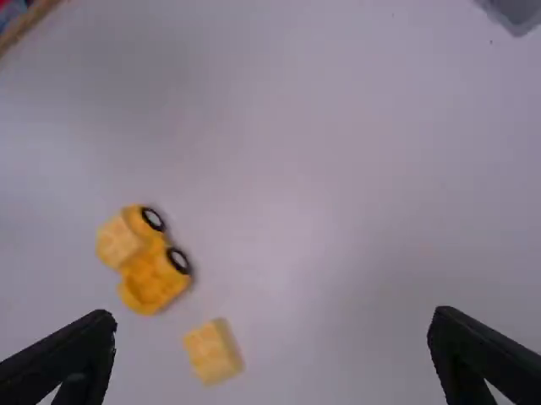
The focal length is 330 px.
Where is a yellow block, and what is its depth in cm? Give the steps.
Location: (211, 348)
Endpoints: (202, 326), (224, 380)
Size in the image = √((224 − 202)² + (380 − 326)²) = 58 px
Real size ≈ 4.9 cm
Distance = focal length × real size / size in the image = 330 × 4.9 / 58 = 27.9 cm
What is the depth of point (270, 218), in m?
0.296
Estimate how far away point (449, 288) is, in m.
0.252
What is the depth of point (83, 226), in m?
0.347
